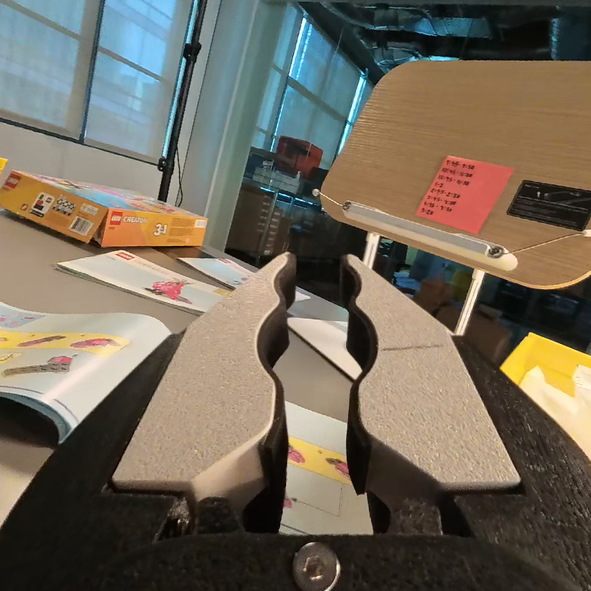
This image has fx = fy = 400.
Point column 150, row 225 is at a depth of 67 centimetres.
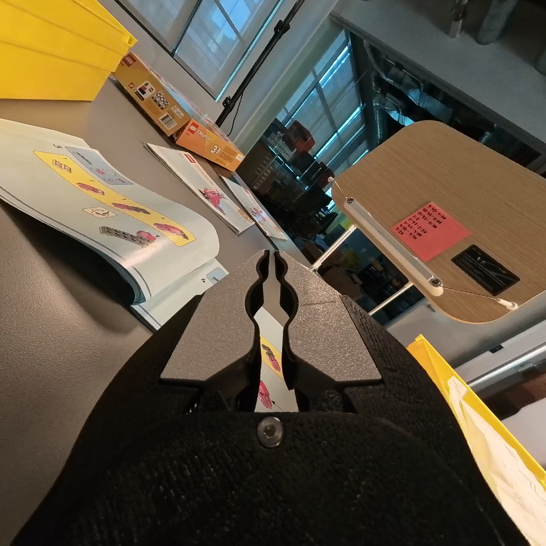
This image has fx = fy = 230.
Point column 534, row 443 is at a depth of 313 centimetres.
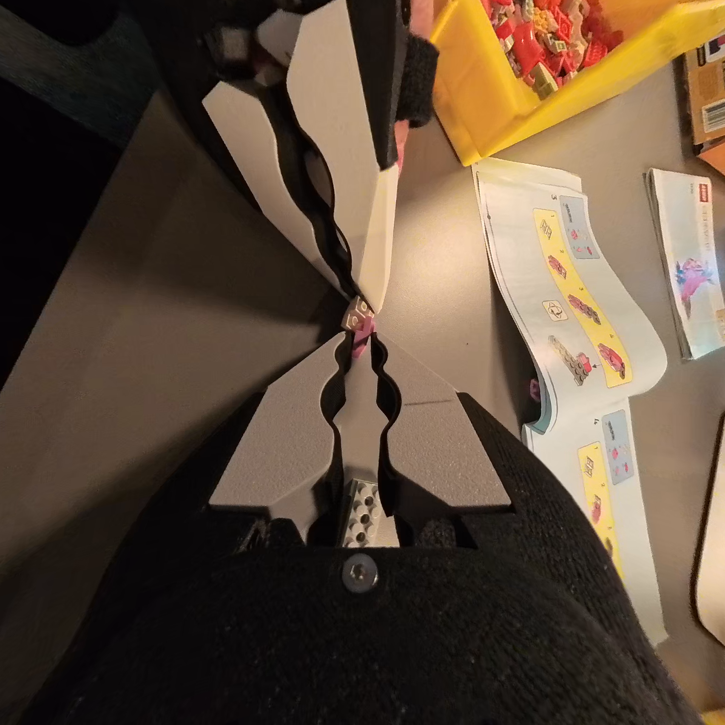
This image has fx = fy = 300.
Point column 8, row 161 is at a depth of 18 centimetres.
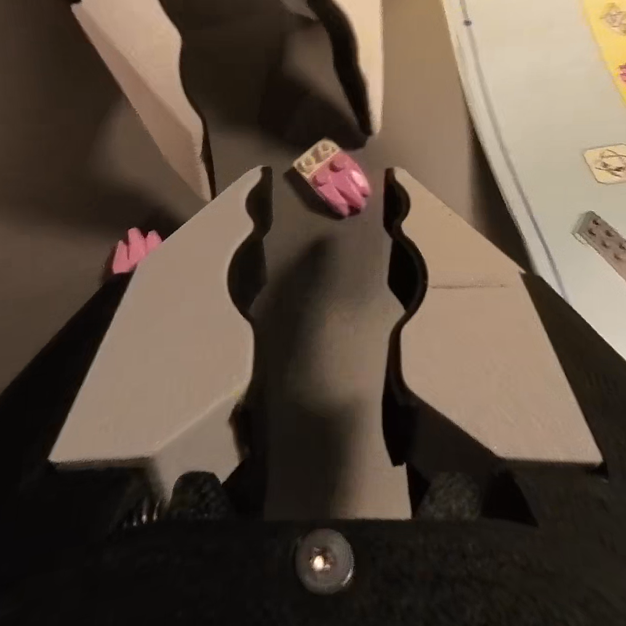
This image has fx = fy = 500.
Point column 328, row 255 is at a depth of 17 centimetres.
